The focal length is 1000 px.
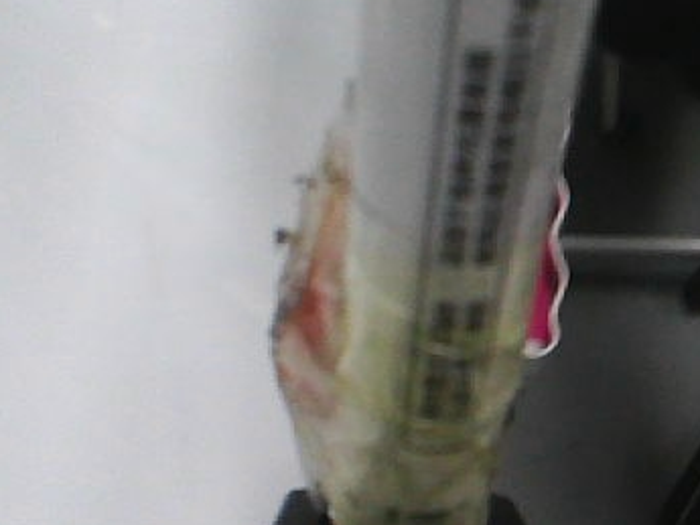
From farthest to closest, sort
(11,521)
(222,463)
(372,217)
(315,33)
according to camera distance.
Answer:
(315,33), (222,463), (11,521), (372,217)

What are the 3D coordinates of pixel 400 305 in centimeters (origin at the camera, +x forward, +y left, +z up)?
(7.5, -0.4, -0.3)

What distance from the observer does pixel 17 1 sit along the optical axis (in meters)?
0.231

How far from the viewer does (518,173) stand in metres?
0.068

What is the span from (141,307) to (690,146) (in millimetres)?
1043

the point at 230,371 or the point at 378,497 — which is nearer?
the point at 378,497

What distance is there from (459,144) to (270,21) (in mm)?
223

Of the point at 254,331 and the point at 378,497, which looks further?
the point at 254,331

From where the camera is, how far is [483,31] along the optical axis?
60 mm

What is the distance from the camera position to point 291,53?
0.280 meters

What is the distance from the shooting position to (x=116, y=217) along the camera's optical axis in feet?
0.762

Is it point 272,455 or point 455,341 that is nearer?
point 455,341

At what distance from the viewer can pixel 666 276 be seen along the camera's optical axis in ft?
3.754

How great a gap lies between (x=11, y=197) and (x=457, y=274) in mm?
167

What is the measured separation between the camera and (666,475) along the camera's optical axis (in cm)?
104.7

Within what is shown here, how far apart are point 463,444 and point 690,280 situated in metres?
1.120

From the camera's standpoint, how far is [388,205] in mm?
71

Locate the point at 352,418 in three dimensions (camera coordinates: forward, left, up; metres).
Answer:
(0.085, 0.000, -0.013)

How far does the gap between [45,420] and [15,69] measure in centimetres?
7.7

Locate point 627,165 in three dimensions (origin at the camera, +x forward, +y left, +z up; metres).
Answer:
(1.164, -0.327, 0.114)

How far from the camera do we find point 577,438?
108.5 cm

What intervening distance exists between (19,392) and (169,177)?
0.064 m

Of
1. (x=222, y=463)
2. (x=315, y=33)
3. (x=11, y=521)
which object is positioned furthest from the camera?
(x=315, y=33)
